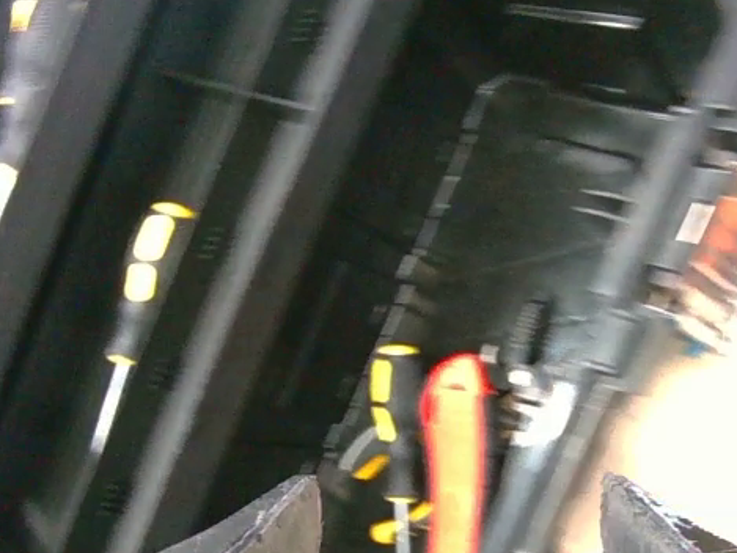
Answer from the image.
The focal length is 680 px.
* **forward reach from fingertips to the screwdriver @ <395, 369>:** 16.4 cm.
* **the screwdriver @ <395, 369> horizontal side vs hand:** Left.
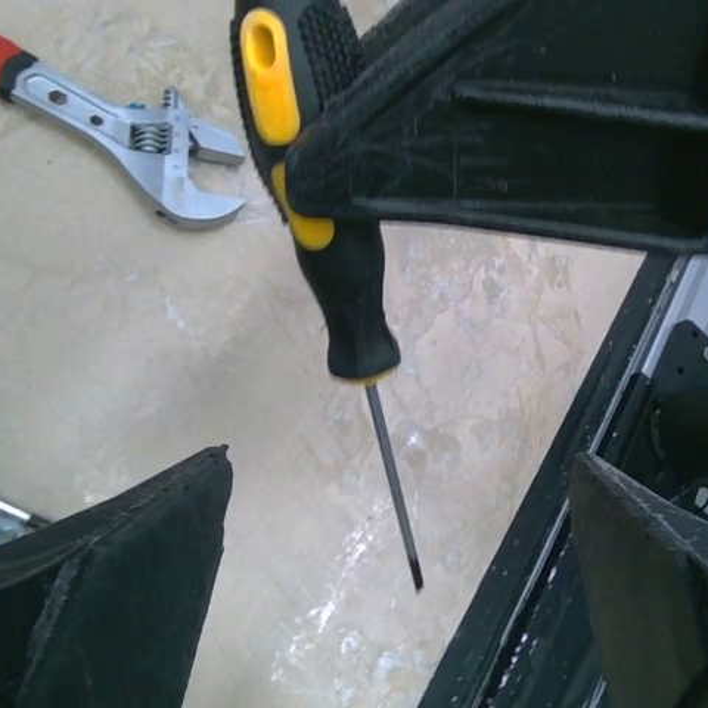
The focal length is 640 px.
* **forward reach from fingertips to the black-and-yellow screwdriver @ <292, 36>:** 3.5 cm.
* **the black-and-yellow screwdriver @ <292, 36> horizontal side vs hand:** Left.
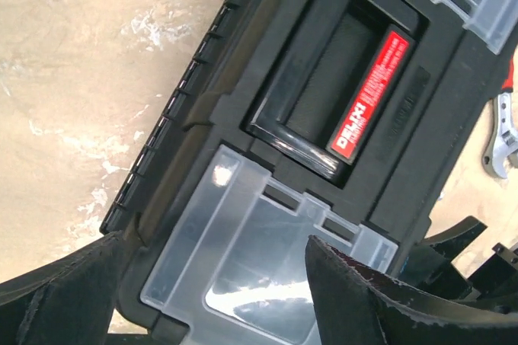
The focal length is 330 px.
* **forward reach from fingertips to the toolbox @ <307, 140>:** 7.7 cm.
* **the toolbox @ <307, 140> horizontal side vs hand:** Right.
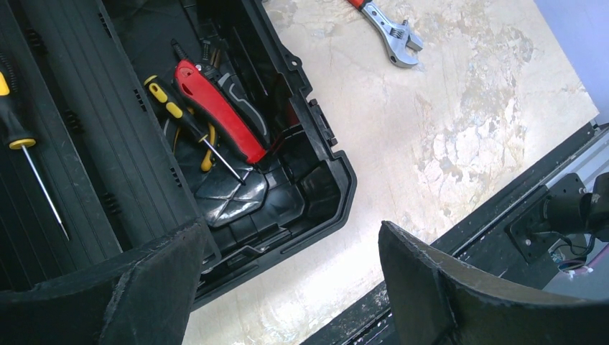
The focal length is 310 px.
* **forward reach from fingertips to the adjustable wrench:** 41.2 cm.
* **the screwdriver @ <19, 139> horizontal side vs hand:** Left.
